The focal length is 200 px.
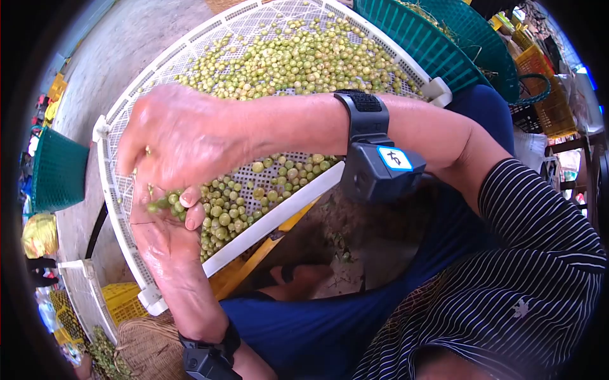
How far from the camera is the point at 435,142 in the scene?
0.15 m

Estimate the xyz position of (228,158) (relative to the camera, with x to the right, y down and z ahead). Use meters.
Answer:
(-0.055, -0.027, 0.112)

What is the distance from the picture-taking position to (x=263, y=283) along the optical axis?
61.1 centimetres

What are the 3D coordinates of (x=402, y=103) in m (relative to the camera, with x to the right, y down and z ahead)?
(0.074, -0.084, 0.141)

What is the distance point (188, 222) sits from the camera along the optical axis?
0.17 metres

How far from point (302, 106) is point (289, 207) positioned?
191 millimetres

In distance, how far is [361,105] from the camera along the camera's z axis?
0.403 feet

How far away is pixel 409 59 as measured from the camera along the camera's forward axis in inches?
12.46

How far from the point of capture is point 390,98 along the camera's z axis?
144 millimetres

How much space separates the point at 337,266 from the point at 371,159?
591mm

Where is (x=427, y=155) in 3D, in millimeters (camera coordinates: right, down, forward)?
(103, -43, 157)

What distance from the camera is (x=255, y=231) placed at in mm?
287

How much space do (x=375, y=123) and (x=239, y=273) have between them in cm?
33.4

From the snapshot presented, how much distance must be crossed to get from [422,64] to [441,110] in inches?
12.50

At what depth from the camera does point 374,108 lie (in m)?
0.13

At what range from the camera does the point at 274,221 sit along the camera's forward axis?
0.941 ft
